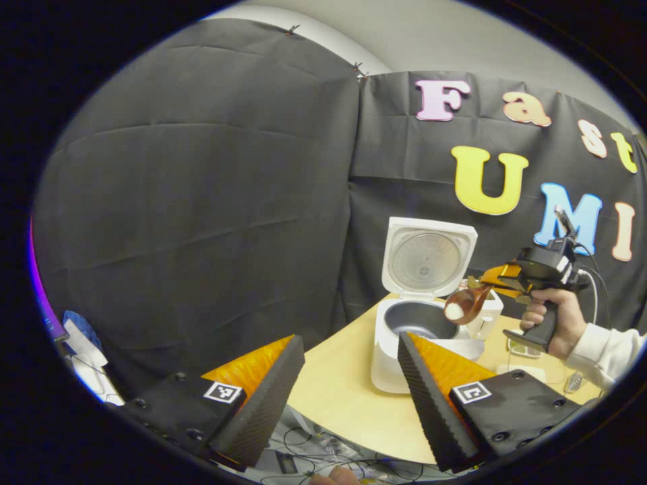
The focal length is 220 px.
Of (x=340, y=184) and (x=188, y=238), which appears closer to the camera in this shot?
(x=188, y=238)

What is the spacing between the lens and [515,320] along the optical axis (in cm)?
59.6

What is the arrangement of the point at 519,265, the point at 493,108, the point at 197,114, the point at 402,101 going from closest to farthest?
1. the point at 519,265
2. the point at 197,114
3. the point at 493,108
4. the point at 402,101

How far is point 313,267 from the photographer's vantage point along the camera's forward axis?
3.447ft

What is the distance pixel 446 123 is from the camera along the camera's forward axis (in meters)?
0.777

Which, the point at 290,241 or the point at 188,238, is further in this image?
the point at 290,241

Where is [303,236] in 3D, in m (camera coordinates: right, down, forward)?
(-0.091, -0.029, 0.972)

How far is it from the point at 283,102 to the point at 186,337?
1127 millimetres

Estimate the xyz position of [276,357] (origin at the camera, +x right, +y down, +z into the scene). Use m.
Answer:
(-0.031, 0.079, 0.112)

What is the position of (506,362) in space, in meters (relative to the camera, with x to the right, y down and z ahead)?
(0.574, 0.452, 0.390)

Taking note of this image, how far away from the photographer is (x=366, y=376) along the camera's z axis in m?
0.466

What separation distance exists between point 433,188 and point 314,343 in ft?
3.789

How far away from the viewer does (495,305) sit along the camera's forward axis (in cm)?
51.2

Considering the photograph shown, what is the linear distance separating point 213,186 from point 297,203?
380mm

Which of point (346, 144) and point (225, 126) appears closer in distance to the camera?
point (225, 126)

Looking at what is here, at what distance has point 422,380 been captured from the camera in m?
0.076

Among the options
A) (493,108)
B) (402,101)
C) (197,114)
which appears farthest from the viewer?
(402,101)

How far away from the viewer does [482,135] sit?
67.2 centimetres

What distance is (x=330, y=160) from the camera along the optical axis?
0.999 metres

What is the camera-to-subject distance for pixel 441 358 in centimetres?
9.3

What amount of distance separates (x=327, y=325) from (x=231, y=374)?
1.205 meters

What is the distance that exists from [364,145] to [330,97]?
0.376m

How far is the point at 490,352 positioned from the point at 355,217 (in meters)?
0.995
